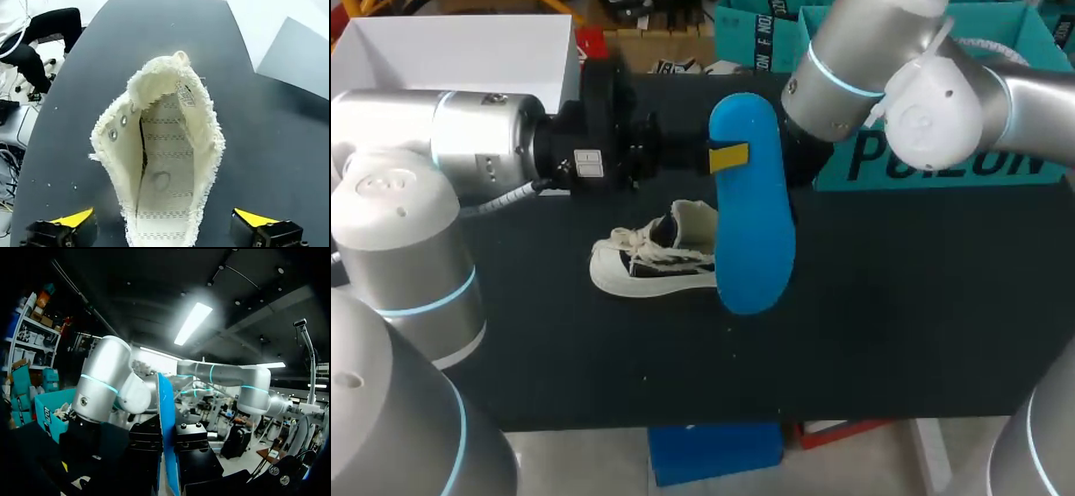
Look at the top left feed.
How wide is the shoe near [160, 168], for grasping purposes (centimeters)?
Just about 9.6 centimeters.

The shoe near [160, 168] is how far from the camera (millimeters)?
214 millimeters.

